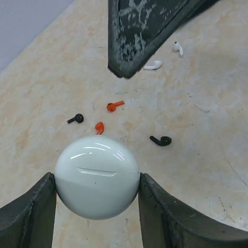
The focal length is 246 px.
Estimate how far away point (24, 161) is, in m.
0.439
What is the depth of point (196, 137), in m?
0.342
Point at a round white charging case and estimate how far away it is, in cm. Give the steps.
Location: (95, 163)
Endpoints: (58, 158), (135, 197)
Apparent size = sqrt((135 - 58)^2 + (197 - 158)^2) = 86 px
True size: about 4.8 cm
Distance from the camera = focal length * true size / apparent size = 246 * 4.8 / 86 = 13.7 cm
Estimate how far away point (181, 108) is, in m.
0.377
